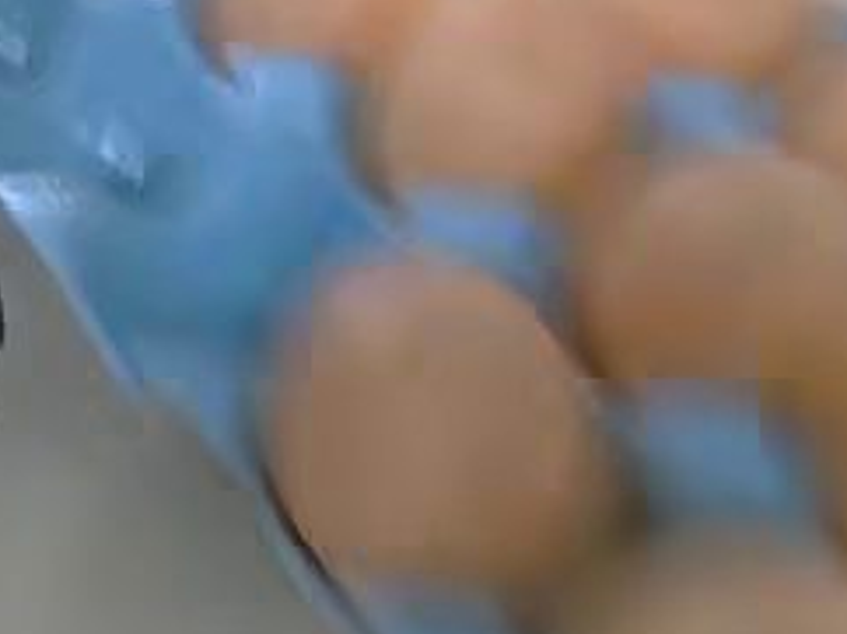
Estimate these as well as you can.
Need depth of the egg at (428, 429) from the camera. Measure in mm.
159 mm
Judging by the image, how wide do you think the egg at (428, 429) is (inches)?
1.6 in
